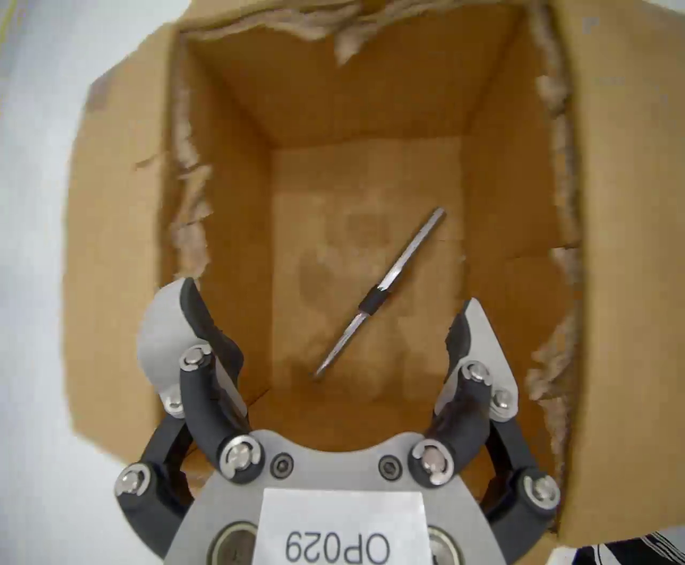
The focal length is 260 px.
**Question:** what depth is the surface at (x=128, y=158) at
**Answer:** Looks like 0.166m.

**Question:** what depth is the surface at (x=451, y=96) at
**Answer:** Looks like 0.217m.

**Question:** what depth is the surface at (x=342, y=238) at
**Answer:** Looks like 0.290m.

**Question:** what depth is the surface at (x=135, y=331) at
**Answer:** Looks like 0.162m.

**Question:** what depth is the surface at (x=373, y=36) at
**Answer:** Looks like 0.165m.

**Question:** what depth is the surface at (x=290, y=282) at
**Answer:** Looks like 0.298m.

